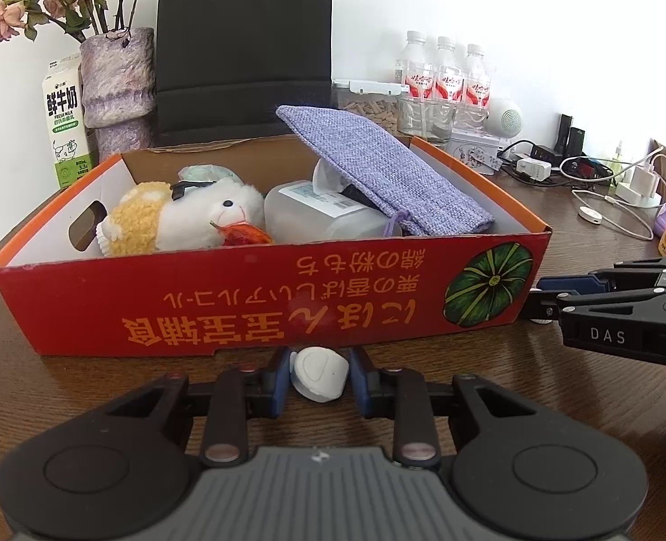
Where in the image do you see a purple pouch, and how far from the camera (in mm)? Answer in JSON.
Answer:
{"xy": [387, 174], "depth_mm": 194}

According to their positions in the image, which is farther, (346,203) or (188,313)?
(346,203)

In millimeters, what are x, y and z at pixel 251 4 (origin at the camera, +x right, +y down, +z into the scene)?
(-108, -369, 344)

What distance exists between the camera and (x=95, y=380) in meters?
0.148

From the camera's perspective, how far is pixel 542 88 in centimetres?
55.8

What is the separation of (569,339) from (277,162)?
310 millimetres

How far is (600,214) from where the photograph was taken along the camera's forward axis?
418 mm

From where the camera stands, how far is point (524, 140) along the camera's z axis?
57.0 centimetres

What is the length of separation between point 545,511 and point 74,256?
0.283 m

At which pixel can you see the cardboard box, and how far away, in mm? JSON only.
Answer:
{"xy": [253, 300], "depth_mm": 151}

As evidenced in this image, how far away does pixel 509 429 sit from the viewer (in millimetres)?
62

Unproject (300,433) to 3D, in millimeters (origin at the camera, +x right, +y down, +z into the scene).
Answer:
(-15, 75, 140)

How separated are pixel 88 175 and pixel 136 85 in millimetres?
248

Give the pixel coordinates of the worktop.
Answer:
[100,398]

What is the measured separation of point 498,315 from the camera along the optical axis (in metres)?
0.195

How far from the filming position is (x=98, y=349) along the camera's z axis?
0.154 m

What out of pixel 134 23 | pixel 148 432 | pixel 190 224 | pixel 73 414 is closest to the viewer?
pixel 148 432

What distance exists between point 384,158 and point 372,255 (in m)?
0.087

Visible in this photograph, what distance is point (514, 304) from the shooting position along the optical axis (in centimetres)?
19.2

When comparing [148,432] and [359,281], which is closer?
[148,432]
